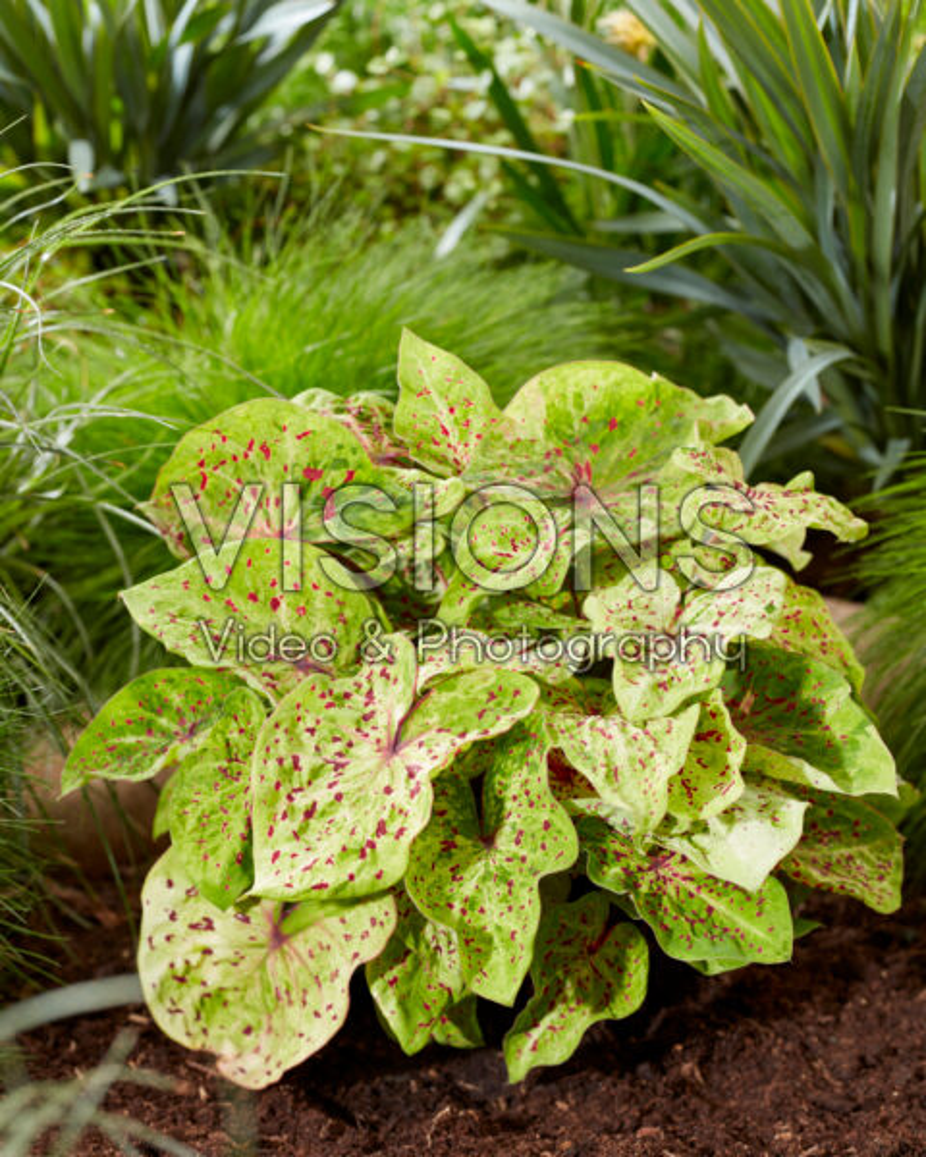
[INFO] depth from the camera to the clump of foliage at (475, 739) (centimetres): 87.3
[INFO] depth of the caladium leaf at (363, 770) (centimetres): 89.4
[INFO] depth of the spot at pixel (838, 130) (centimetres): 123.9
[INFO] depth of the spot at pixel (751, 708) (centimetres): 99.5
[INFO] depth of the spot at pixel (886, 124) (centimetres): 121.6
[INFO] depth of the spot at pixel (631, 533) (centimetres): 99.0
